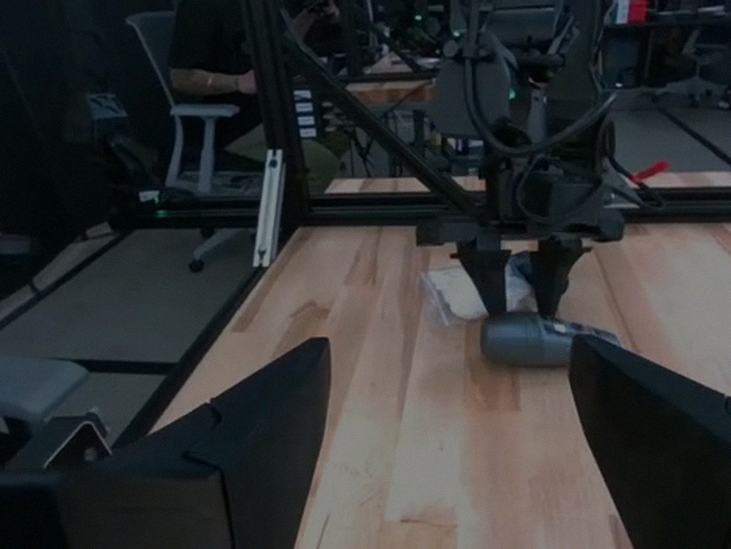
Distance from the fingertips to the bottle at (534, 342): 30.1 cm.
